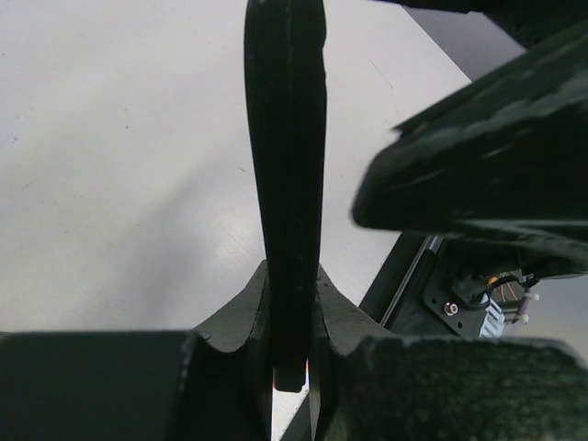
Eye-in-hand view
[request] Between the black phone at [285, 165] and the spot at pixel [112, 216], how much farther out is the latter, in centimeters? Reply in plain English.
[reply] The spot at pixel [112, 216] sits 21.7 cm further back.
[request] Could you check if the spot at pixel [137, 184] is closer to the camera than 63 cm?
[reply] yep
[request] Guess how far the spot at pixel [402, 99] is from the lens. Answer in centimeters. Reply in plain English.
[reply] It's 45.4 cm away.
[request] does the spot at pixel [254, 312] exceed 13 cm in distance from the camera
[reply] nope
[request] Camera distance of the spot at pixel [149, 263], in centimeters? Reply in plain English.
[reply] Roughly 27.7 cm.
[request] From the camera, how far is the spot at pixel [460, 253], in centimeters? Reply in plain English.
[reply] Close to 39.3 cm.
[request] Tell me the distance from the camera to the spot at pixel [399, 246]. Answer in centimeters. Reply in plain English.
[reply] Estimated at 38.5 cm.
